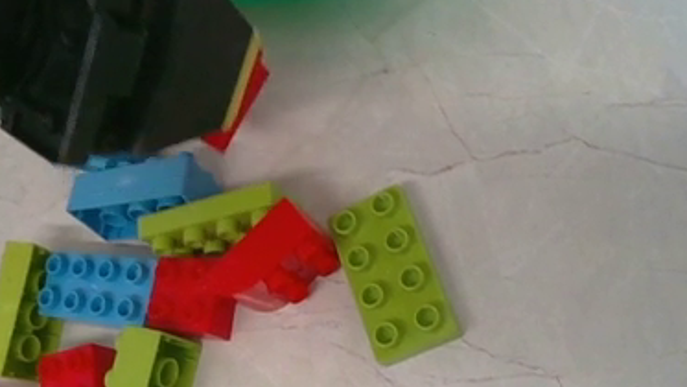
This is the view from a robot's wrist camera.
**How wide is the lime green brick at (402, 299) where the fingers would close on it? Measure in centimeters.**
approximately 3.1 centimeters

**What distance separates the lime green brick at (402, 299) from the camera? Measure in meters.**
approximately 0.267 meters

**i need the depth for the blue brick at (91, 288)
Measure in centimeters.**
approximately 33.0 centimeters

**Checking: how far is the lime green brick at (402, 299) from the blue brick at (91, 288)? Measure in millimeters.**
approximately 143 millimeters

